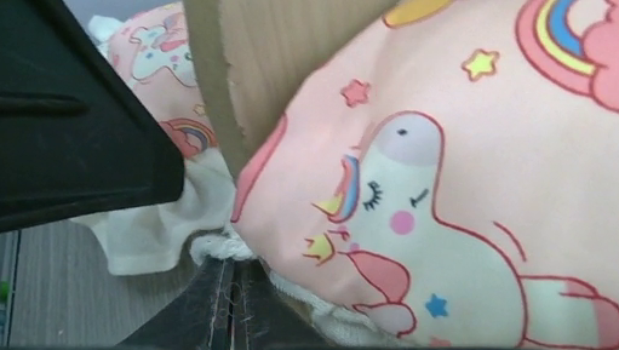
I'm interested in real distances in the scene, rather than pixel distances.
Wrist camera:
the spot at (548, 62) / the spot at (165, 119) distance:
19.9 centimetres
the spot at (548, 62) depth (from camera):
9.2 centimetres
the spot at (342, 61) camera depth:
11.8 centimetres
the spot at (571, 128) camera range:
8.5 centimetres
the spot at (511, 304)/the spot at (199, 145) closer to camera:
The spot at (511, 304)
the spot at (165, 119) camera distance:
25.7 centimetres
3D distance between the spot at (511, 304) and the spot at (199, 145):
20.6 centimetres
